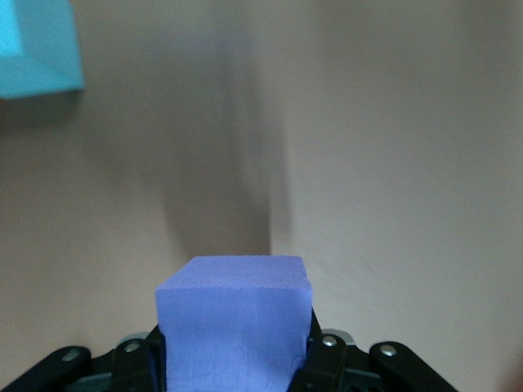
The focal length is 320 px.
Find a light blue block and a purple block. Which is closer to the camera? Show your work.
Light blue block: at (41, 63), depth ~ 18.2 cm
Purple block: at (234, 314), depth ~ 11.6 cm
Depths: 11.6 < 18.2
Closer to the camera: purple block
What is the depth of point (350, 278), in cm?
23.8
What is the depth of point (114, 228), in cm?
23.3
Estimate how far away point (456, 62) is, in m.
0.232
